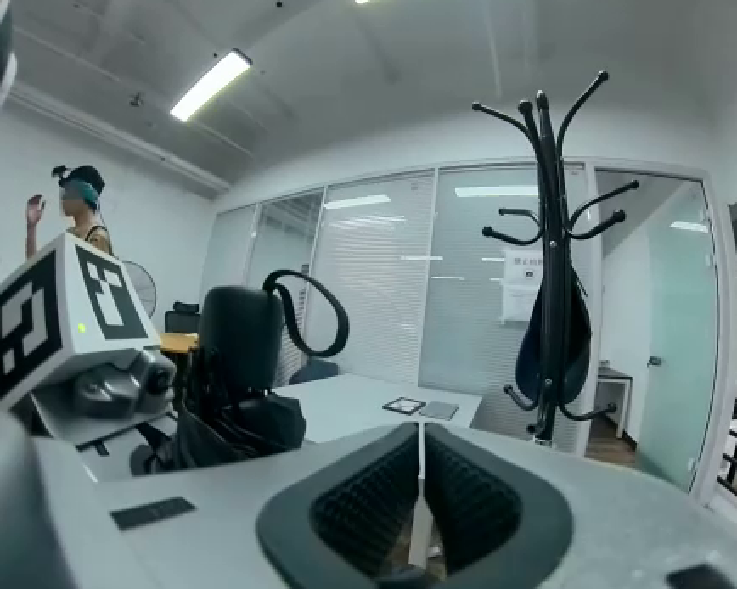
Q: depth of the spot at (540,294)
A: 44.6 cm
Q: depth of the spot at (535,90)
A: 148.7 cm
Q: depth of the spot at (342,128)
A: 250.2 cm
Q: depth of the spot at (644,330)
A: 166.6 cm
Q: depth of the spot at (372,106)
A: 234.0 cm
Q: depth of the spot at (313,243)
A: 237.5 cm
